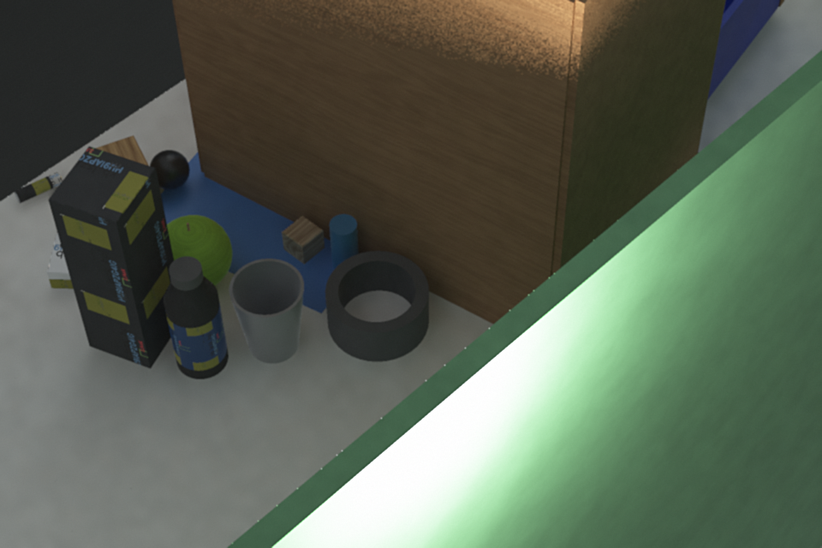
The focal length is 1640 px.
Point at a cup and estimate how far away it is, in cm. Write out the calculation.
Location: (267, 297)
Opposite edges: (266, 259), (266, 362)
Span in pixels = 362 - 259 = 103 px
Physical span: about 10.3 cm
Distance = focal length * physical span / span in pixels = 1640 * 10.3 / 103 = 164.0 cm
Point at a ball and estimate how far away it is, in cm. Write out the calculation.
Location: (170, 169)
Opposite edges: (163, 151), (179, 187)
Span in pixels = sqrt((179 - 163)^2 + (187 - 151)^2) = 39 px
Physical span: about 4.1 cm
Distance = focal length * physical span / span in pixels = 1640 * 4.1 / 39 = 172.4 cm
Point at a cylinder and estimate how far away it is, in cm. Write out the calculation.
Location: (343, 238)
Opposite edges: (342, 214), (345, 259)
Span in pixels = sqrt((345 - 342)^2 + (259 - 214)^2) = 45 px
Physical span: about 4.7 cm
Distance = focal length * physical span / span in pixels = 1640 * 4.7 / 45 = 171.3 cm
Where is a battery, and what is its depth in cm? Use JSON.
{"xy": [38, 187], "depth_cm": 174.0}
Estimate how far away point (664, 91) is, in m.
1.551
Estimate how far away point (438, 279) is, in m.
1.635
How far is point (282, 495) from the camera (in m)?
1.514
